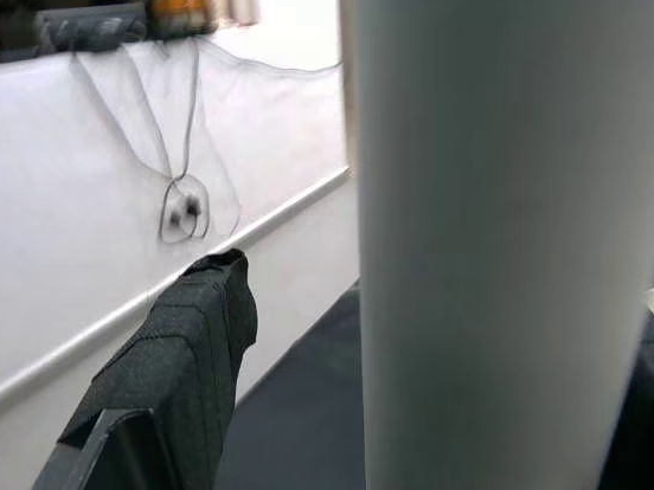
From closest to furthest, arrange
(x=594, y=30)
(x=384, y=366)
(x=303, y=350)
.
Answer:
1. (x=594, y=30)
2. (x=384, y=366)
3. (x=303, y=350)

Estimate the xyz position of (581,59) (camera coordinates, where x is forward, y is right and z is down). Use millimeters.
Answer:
(43, 24, -17)

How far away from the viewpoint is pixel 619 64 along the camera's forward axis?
4.3 centimetres

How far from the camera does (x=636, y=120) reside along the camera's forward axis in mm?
45

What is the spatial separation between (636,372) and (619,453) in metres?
0.012

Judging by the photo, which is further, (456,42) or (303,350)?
(303,350)

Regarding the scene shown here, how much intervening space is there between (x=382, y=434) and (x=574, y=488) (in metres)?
0.029

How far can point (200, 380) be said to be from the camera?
73mm

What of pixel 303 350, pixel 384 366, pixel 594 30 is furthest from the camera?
pixel 303 350

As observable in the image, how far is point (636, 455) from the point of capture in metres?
0.066

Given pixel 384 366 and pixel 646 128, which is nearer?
pixel 646 128

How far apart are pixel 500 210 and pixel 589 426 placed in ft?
0.117

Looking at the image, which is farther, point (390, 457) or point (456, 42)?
point (390, 457)

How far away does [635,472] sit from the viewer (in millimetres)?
66

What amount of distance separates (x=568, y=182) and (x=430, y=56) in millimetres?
19

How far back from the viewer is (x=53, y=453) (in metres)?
0.059

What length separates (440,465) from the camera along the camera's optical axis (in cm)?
7.0

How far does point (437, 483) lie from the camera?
7.1 centimetres

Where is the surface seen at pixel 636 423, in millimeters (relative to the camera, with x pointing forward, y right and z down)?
(65, 42, 24)

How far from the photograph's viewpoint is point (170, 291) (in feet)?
0.283

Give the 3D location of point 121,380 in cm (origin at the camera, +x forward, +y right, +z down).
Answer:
(6.6, -2.8, 1.8)

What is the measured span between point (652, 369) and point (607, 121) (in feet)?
0.128
